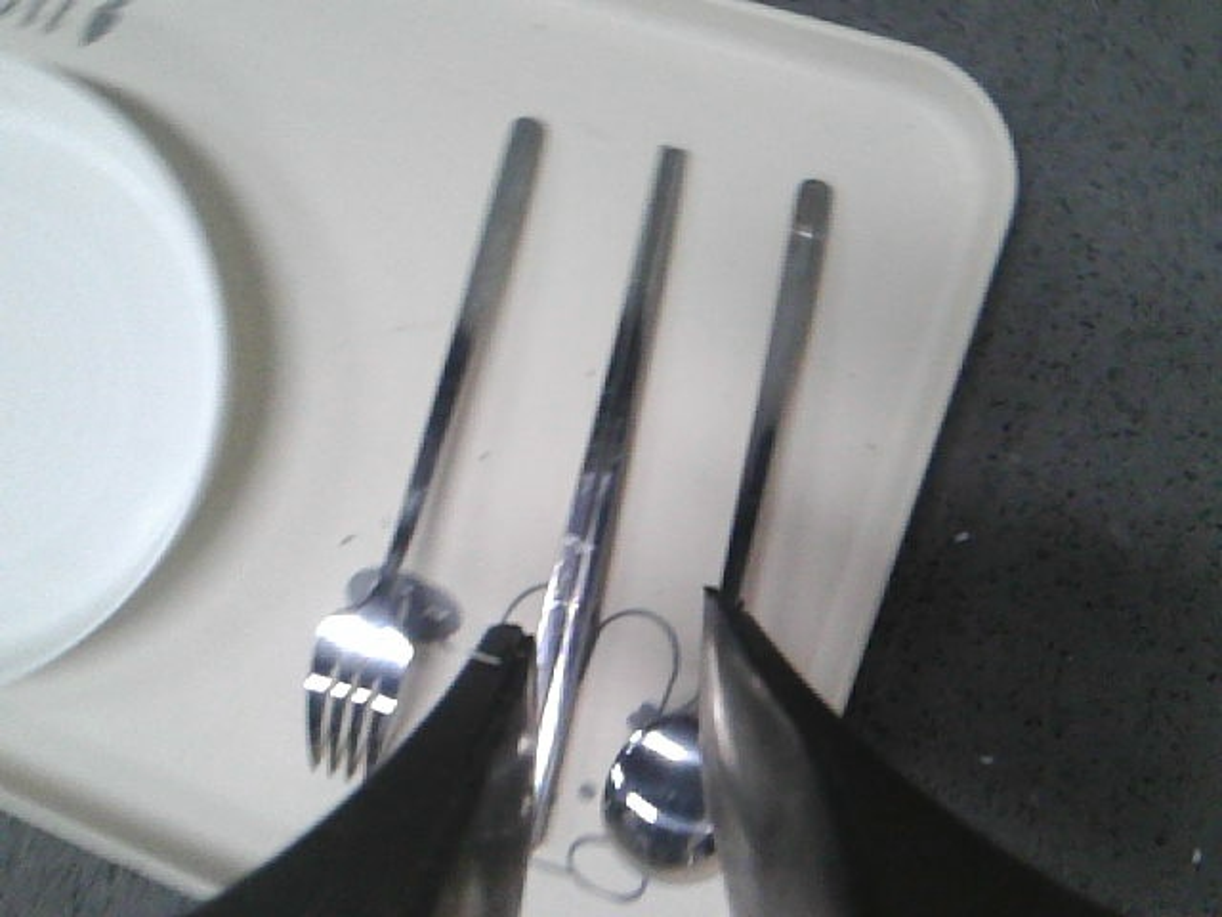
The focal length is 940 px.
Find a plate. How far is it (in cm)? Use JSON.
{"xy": [111, 363], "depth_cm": 25.8}
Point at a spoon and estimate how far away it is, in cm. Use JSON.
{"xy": [655, 812], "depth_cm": 23.4}
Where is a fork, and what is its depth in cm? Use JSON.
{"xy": [367, 640], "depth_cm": 24.8}
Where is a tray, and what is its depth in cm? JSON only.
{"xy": [329, 132], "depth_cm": 26.1}
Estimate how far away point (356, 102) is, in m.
0.261
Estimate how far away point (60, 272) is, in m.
0.261
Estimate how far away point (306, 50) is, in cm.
26.3
